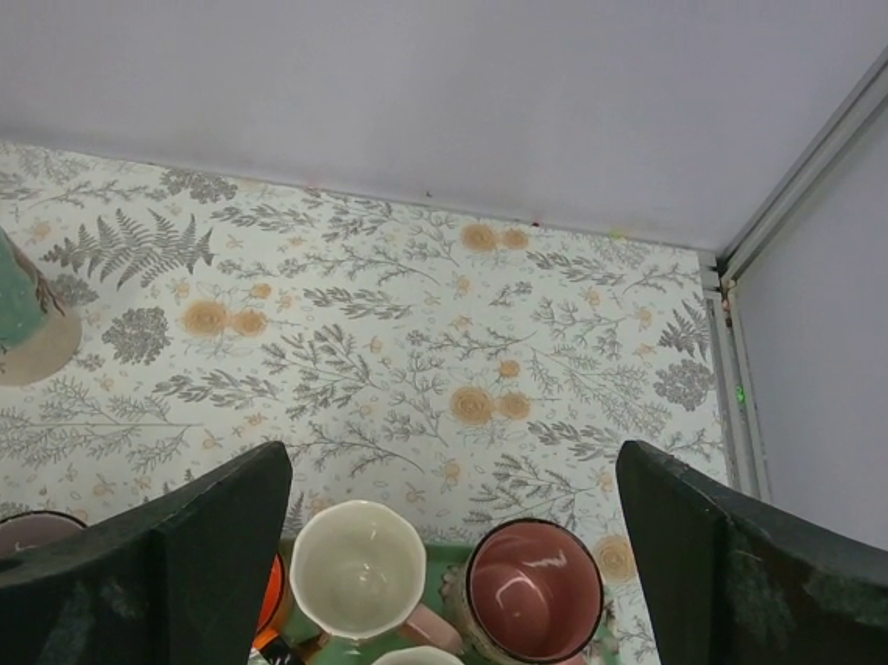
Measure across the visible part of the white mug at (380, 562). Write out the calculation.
Physical size ~ 7.7 cm
Edge pixels: (373, 637), (386, 508)
Size in pixels = sqrt((386 - 373)**2 + (637 - 508)**2) = 130 px
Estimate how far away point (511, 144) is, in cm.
60.4
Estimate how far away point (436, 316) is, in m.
0.605
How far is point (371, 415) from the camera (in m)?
0.546
